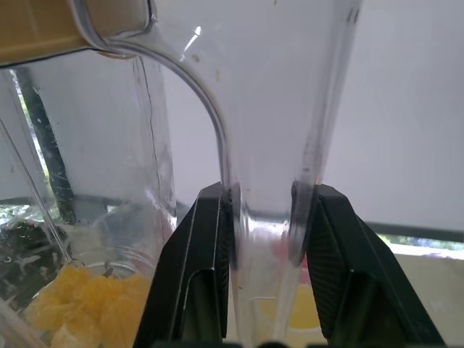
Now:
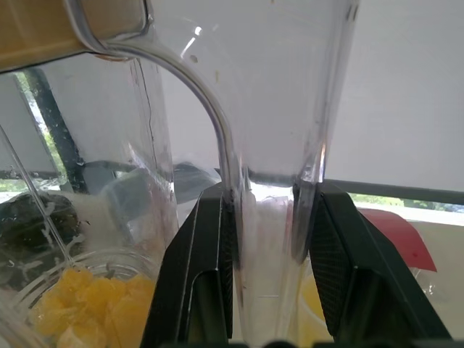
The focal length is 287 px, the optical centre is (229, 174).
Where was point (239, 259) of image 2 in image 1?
moved
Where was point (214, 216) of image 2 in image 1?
on the gripper
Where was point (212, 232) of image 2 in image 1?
on the gripper
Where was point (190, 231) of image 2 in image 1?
on the gripper
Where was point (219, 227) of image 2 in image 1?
on the gripper
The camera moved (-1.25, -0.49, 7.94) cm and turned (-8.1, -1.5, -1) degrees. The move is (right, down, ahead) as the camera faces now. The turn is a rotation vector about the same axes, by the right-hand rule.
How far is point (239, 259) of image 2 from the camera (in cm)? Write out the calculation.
Same point in image 1: it moved, so can't triangulate
Depth by eye ≈ 8.3 cm
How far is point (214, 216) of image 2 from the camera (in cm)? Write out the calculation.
Same point in image 1: it moves with the camera, so can't triangulate
Depth by eye ≈ 7.1 cm
